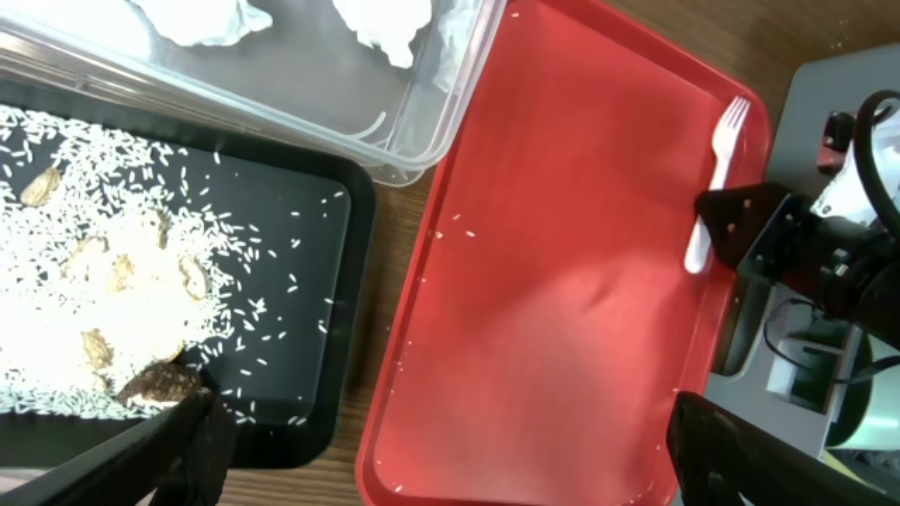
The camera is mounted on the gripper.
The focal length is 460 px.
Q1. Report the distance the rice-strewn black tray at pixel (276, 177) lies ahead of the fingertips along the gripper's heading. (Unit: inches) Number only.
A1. 8.1

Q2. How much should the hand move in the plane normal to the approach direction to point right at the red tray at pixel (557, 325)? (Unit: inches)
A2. right: 3.4 / down: 5.5

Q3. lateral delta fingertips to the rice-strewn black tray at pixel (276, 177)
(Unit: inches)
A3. left: 4.3

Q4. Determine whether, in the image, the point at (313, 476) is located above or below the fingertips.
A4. below

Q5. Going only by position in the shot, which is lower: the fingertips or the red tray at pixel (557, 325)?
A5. the fingertips

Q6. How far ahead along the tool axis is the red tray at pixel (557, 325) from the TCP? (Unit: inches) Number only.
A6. 9.2

